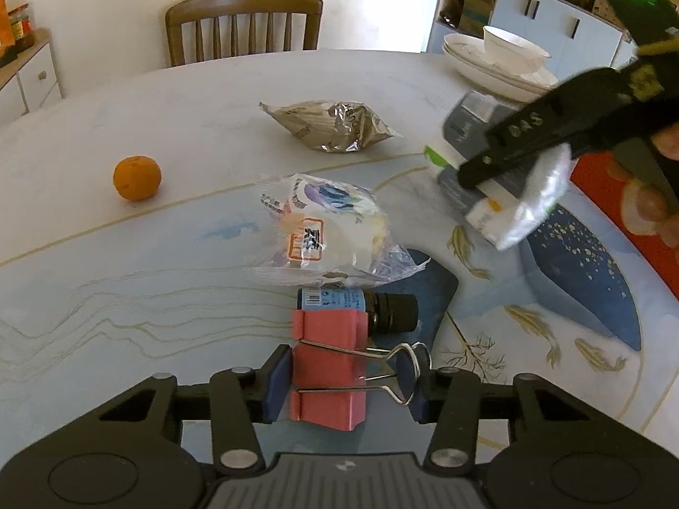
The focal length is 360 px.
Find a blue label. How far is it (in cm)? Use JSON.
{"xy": [312, 299], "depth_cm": 15.4}
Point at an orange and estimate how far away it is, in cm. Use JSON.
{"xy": [137, 178], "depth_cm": 21.6}
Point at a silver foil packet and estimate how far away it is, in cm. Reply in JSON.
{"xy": [328, 126], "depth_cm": 25.6}
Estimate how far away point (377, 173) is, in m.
0.282
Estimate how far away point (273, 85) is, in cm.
37.3
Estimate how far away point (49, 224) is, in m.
0.209
